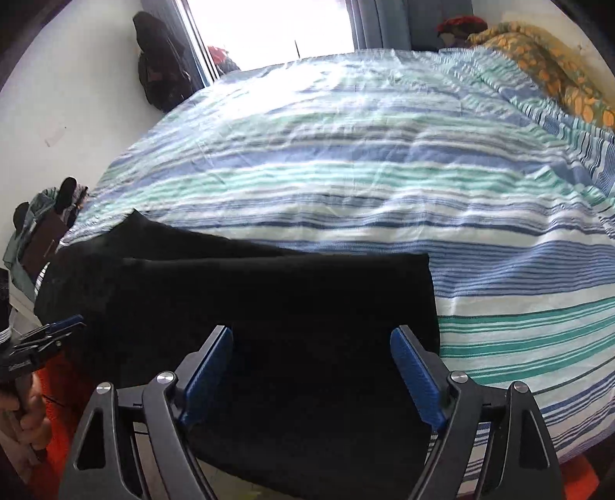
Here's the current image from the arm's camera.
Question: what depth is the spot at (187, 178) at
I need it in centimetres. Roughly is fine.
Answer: Approximately 35 cm

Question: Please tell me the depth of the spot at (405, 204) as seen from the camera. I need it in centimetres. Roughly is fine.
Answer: Approximately 20 cm

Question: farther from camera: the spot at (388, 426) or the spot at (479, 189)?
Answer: The spot at (479, 189)

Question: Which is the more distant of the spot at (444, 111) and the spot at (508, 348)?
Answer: The spot at (444, 111)

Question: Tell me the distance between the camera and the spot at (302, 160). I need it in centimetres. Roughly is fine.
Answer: Approximately 30 cm

